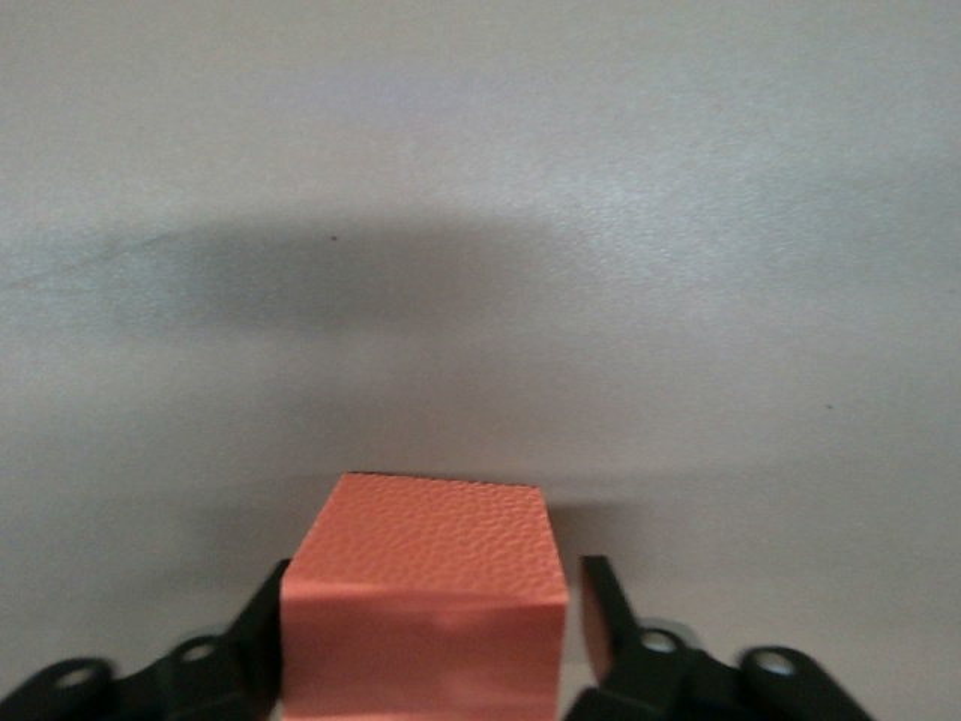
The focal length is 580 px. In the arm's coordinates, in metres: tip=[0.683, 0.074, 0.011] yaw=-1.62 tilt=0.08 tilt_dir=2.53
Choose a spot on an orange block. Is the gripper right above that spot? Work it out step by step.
Orange block: at (425, 589)
Spot straight below the gripper: (446, 574)
Offset right in the picture ≈ -0.001 m
Offset up in the picture ≈ 0.019 m, after correcting for the viewing angle (in raw pixels, the point is below the landing spot)
Picture right, in the arm's axes = (cos(yaw), sin(yaw)) = (cos(-1.62), sin(-1.62)) = (-0.049, -0.999)
Picture up, in the arm's axes = (-sin(yaw), cos(yaw)) = (0.999, -0.049)
Move = offset right × picture right + offset up × picture up = -0.001 × (-0.049, -0.999) + 0.019 × (0.999, -0.049) = (0.019, 0.000) m
Target = tip + move = (0.683, 0.074) + (0.019, 0.000) = (0.702, 0.074) m
Length of the move = √(0.019² + 0.000²) = 0.019 m
Lined up (within 0.02 m)? 0.019 < 0.02, so yes
